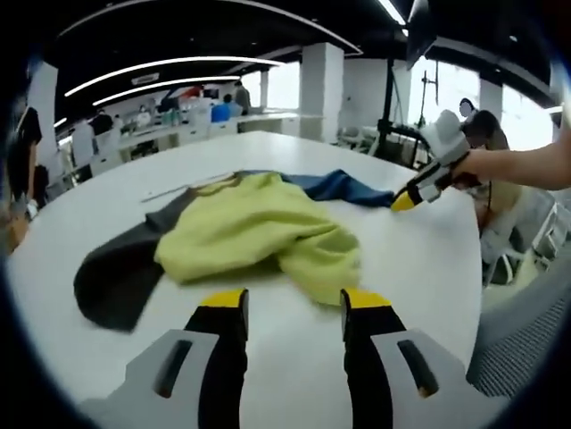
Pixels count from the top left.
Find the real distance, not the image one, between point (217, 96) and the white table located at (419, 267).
18.5 ft.

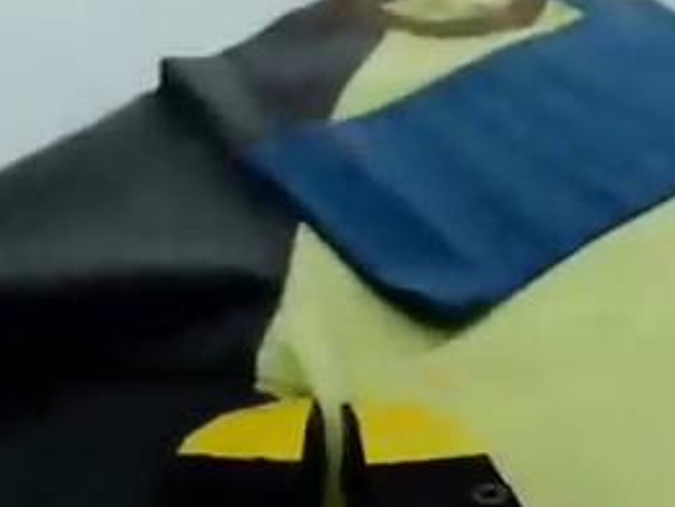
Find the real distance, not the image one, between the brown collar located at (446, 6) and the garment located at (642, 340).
0.7 ft.

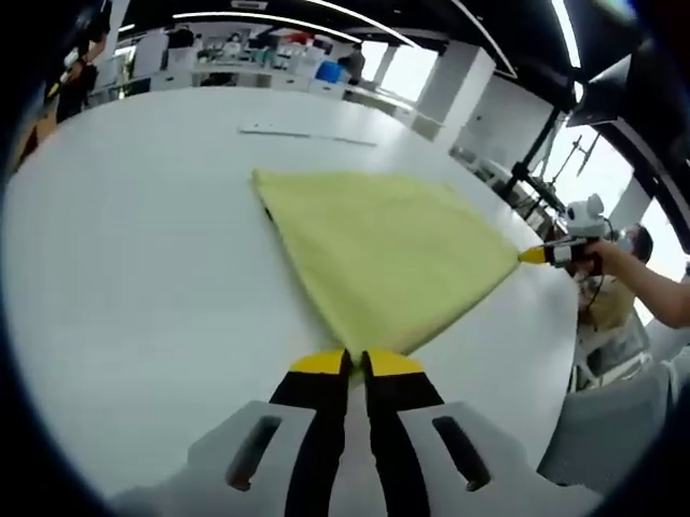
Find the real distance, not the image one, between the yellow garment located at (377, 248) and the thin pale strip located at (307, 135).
1.0 ft.

